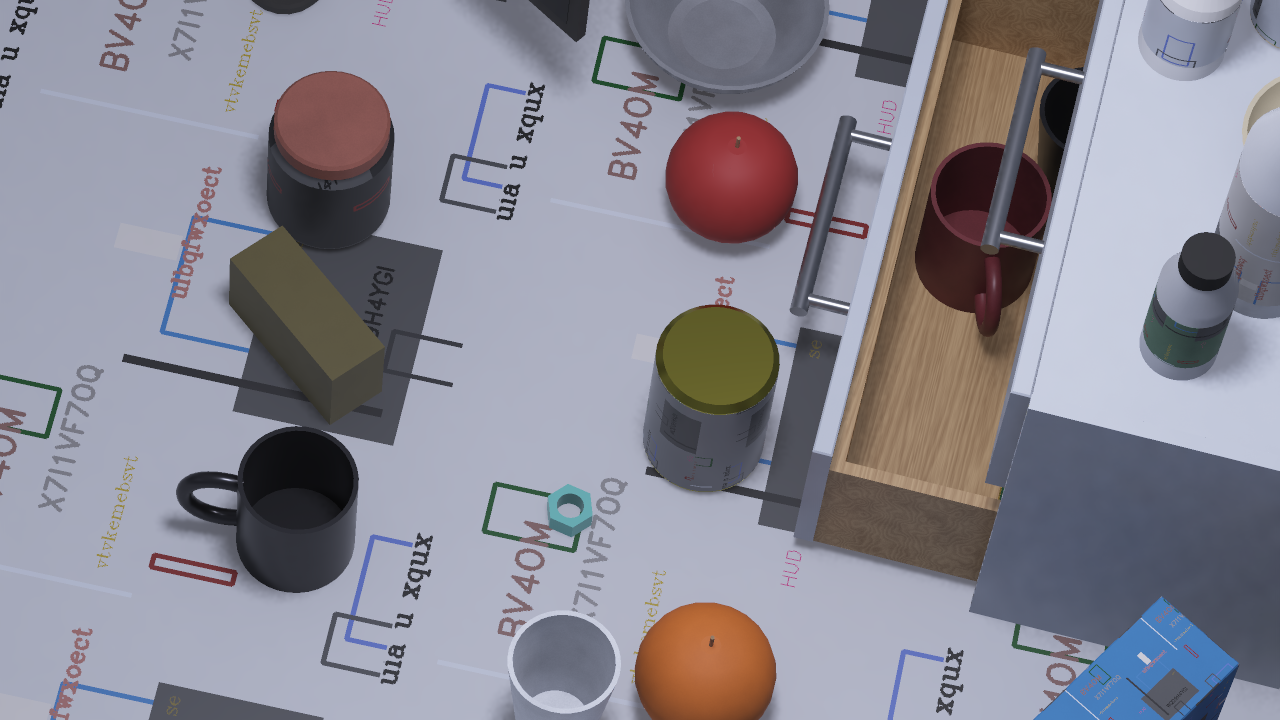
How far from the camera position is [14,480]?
3.323 metres

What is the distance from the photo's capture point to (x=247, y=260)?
3341 mm

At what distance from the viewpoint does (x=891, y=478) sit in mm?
3252

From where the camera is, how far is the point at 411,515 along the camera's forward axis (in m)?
3.332

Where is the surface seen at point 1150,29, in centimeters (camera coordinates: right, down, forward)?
(29.5, -19.1, 318.8)

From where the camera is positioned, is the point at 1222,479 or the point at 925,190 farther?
the point at 925,190

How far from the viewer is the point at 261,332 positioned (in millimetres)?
3369

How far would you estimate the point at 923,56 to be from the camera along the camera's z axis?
336.6 cm

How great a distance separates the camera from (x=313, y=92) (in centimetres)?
335.3

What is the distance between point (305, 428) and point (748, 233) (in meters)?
0.319

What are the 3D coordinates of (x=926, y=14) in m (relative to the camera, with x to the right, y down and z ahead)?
(0.175, -0.211, 3.381)

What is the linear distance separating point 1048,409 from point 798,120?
1.456 ft

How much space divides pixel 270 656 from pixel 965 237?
0.490 m

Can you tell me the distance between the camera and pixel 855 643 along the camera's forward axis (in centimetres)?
331.4

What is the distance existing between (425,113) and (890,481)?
0.421 metres

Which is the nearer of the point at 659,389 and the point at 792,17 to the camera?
the point at 659,389
